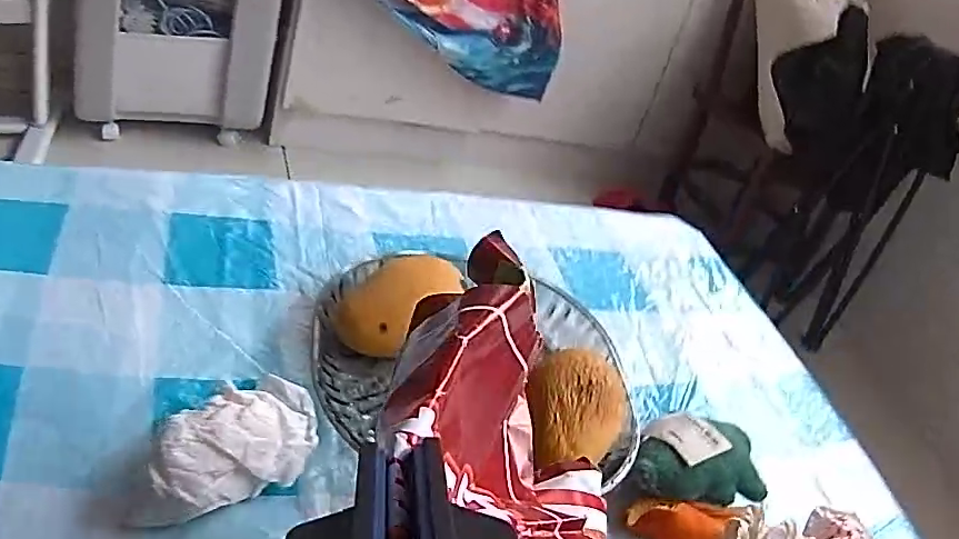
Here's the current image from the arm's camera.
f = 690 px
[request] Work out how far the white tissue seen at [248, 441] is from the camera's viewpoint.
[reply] about 8.7 inches
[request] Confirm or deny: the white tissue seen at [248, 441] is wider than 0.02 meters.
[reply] yes
